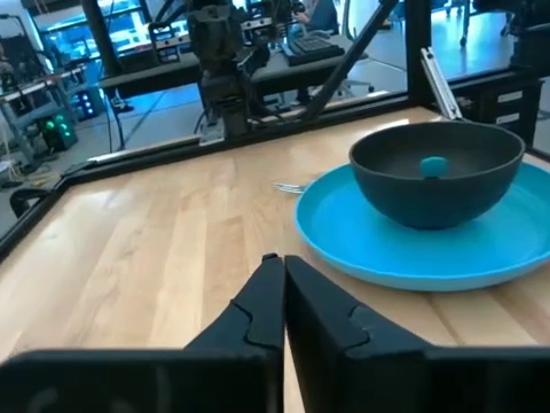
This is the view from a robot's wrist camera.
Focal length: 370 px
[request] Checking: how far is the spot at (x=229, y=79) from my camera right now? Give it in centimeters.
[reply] 68.0 cm.
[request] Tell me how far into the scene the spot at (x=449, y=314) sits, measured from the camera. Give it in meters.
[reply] 0.285 m.
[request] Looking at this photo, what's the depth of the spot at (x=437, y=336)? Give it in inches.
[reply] 10.6 in.
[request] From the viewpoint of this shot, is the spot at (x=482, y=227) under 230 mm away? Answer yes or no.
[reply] No.
